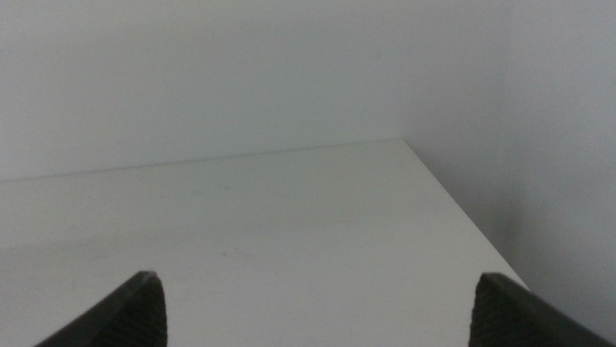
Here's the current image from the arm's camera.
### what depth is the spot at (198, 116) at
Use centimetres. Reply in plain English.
Roughly 63.2 centimetres.

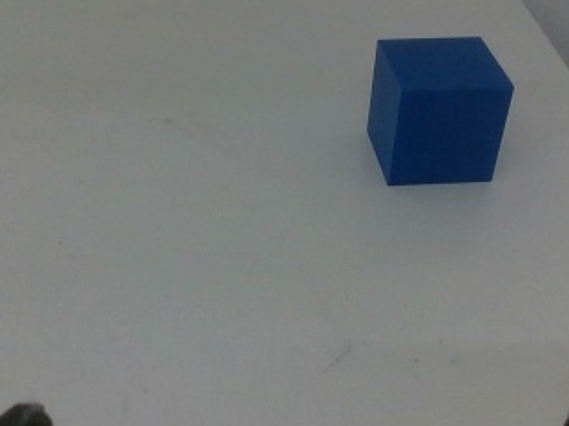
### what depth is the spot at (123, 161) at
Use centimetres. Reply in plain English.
Roughly 39.8 centimetres.

